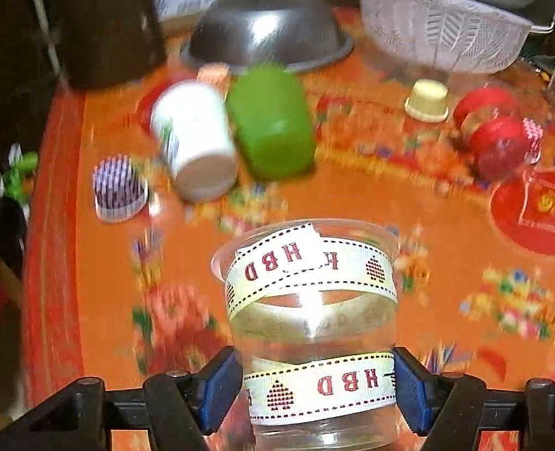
Prompt: How far does point 169,79 lie from the point of view of this shot?
Response: 51.3 cm

Prompt: Give a pixel on an upturned steel bowl, and its distance along the optical axis in centimeters.
Response: 265,32, 48.7 cm

Prompt: If I'm looking through this camera, how far away is the white cup at pixel 198,140?
Response: 30.6 cm

Prompt: Is the separation between point 84,397 and the camera under 20 cm?
Response: yes

